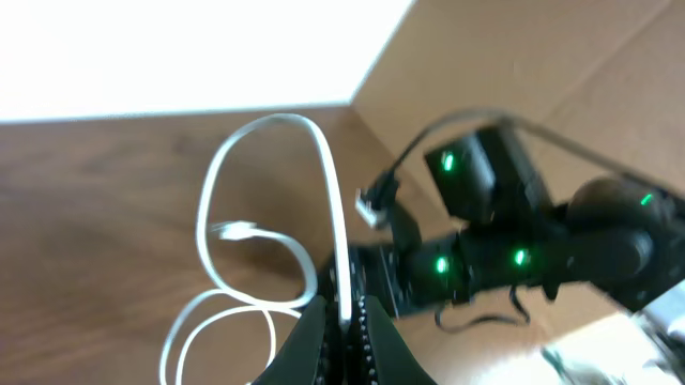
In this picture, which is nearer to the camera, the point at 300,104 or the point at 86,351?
the point at 86,351

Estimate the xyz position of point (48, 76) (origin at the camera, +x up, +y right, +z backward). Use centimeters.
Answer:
(15.9, -40.5, -47.0)

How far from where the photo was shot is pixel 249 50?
66.0cm

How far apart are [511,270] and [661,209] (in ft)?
0.297

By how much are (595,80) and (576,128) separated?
93mm

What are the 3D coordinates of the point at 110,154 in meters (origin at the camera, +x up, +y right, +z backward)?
(0.056, -0.343, -0.505)

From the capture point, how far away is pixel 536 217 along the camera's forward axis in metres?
0.225

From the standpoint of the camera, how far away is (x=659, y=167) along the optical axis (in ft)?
2.049

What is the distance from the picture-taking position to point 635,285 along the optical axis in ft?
0.641

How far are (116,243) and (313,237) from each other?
29.4 centimetres

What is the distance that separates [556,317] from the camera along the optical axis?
81.2 centimetres

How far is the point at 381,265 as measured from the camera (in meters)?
0.276

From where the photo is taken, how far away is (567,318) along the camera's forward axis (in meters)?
0.796

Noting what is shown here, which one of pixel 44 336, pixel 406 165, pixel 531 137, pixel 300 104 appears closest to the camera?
pixel 44 336

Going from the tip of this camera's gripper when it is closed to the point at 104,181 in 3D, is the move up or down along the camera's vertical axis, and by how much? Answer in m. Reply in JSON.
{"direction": "up", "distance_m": 0.050}

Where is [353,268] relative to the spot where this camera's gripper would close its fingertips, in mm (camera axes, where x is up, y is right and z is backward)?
(-26, 8, -177)

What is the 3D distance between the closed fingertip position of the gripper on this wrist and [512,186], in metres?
0.182

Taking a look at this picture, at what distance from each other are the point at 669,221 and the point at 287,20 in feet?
2.151

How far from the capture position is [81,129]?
1.652 feet

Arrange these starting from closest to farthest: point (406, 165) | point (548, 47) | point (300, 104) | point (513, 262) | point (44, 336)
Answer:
point (513, 262) < point (44, 336) < point (548, 47) < point (300, 104) < point (406, 165)

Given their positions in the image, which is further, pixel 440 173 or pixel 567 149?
pixel 567 149

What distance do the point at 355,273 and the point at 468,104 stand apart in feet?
2.168

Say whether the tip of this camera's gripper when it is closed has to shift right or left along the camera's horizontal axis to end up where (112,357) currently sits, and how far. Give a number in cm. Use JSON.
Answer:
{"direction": "left", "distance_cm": 24.5}

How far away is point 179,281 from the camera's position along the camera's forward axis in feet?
1.470

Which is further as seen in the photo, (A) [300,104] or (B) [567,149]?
(A) [300,104]

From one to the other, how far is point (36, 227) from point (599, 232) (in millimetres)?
544

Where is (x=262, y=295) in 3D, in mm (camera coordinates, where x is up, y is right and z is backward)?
(-147, -118, -498)
